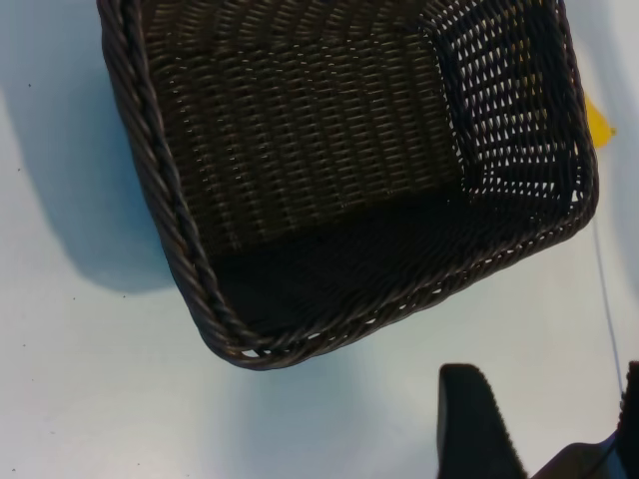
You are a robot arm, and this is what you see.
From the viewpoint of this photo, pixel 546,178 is 0.360 m away.
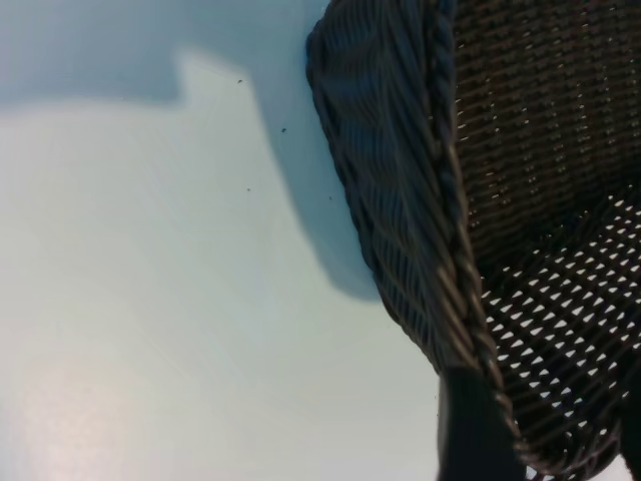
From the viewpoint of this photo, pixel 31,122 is 0.170 m away.
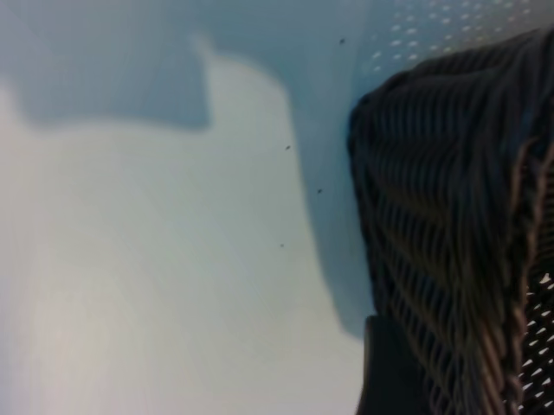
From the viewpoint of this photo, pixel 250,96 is 0.173 m away.
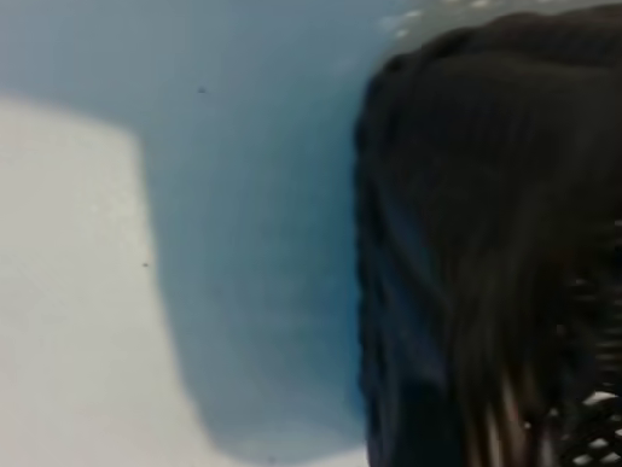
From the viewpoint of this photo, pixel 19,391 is 0.152 m away.
